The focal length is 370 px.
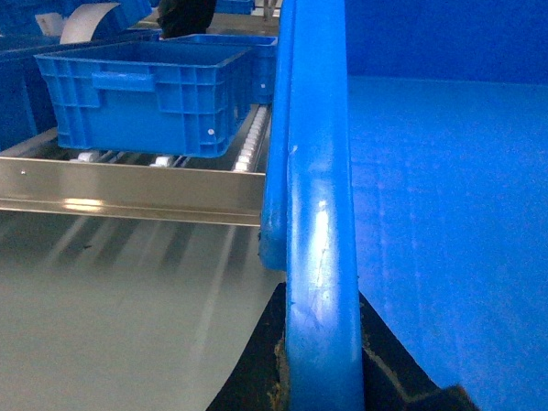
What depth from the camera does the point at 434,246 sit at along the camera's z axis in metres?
0.248

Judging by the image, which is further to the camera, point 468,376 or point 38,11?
point 38,11

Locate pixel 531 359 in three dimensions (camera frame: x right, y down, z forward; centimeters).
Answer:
(15.2, 9.1, 21.5)

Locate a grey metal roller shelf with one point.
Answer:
(117, 191)

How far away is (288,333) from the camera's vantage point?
0.229ft

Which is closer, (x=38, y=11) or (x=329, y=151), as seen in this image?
(x=329, y=151)

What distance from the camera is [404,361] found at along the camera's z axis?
0.228ft

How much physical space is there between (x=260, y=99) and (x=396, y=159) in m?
0.786

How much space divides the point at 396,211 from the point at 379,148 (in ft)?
0.168

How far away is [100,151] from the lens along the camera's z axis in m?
0.710

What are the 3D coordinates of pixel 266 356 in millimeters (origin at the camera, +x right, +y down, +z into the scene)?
(-2, 30, 72)

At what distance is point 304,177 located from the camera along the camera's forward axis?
0.286 ft

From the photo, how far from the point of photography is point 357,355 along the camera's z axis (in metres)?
0.069

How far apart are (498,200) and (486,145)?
49 mm

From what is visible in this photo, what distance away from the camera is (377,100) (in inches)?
11.74

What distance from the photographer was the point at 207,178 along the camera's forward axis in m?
0.606

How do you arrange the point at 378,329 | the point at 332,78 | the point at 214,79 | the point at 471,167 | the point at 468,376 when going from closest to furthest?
the point at 378,329, the point at 332,78, the point at 468,376, the point at 471,167, the point at 214,79

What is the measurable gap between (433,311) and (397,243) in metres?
0.048
